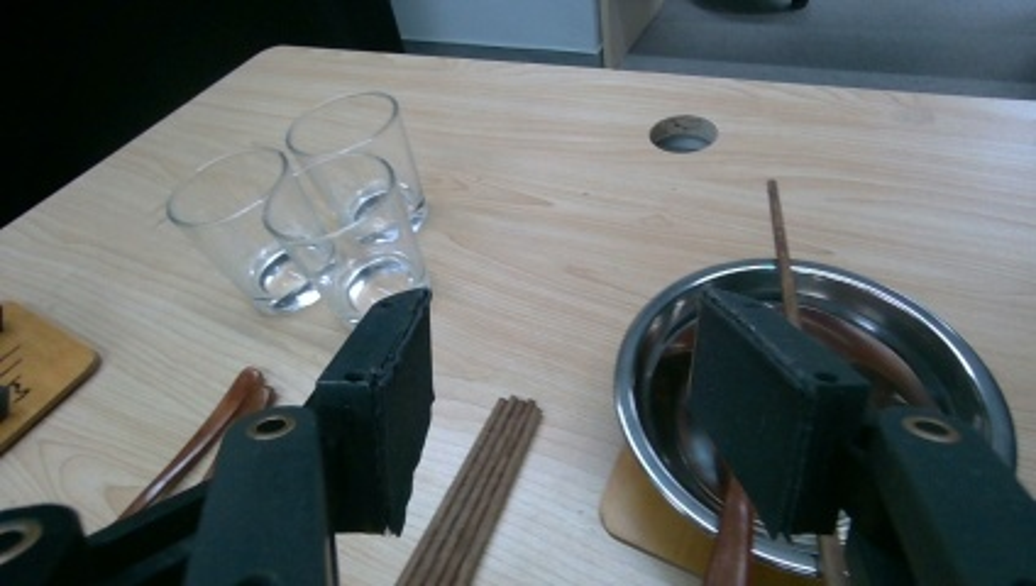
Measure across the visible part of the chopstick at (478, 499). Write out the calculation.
True size: about 2.5 cm
Opposite edges: (453, 485), (500, 511)
Size in the image = sqrt((500 - 453)^2 + (511 - 485)^2) = 54 px
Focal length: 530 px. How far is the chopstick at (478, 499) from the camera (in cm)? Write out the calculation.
Depth = focal length * true size / size in the image = 530 * 2.5 / 54 = 24.5 cm
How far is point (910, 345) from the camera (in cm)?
21.7
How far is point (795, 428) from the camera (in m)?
0.070
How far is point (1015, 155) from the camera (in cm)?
32.8
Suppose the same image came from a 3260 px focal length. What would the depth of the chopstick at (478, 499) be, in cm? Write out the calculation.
Depth = focal length * true size / size in the image = 3260 * 2.5 / 54 = 150.9 cm
